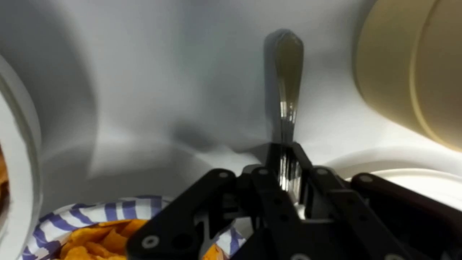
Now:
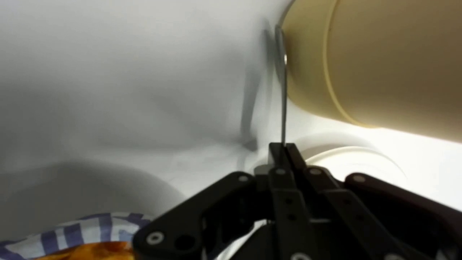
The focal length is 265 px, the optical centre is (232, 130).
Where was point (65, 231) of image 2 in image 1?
[123, 205]
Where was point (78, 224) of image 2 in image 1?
[134, 201]
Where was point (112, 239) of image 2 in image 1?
hidden
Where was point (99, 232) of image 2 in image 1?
[150, 211]
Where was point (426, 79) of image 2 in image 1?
out of view
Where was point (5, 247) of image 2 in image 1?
[79, 209]
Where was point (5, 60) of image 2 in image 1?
[94, 51]
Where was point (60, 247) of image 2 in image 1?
[118, 218]
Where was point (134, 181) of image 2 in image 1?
[189, 166]
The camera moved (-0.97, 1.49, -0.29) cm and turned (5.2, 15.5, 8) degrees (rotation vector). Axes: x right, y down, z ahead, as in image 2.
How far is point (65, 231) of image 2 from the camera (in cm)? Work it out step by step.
Same point in image 1: (123, 205)
Lens distortion: small
With the camera's turn undone = (123, 205) rotated by (-5.2, -15.5, -8) degrees = (37, 270)
Parallax in y = 270 − 231 = 39 px
Pixels from centre = 270 − 130 = 140 px
Depth = (focal length × move down − pixels from centre × move ahead) ÷ parallax = (265 × 1.49 − 140 × (-0.29)) ÷ 39 = (394.85 − (-40.6)) ÷ 39 = 435.45 ÷ 39 = 11.2 cm
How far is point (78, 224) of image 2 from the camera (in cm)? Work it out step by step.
Same point in image 1: (134, 201)
Lens distortion: small
With the camera's turn undone = (134, 201) rotated by (-5.2, -15.5, -8) degrees = (51, 262)
Parallax in y = 262 − 224 = 38 px
Pixels from centre = 262 − 130 = 132 px
Depth = (focal length × move down − pixels from centre × move ahead) ÷ parallax = (265 × 1.49 − 132 × (-0.29)) ÷ 38 = (394.85 − (-38.28)) ÷ 38 = 433.13 ÷ 38 = 11.4 cm
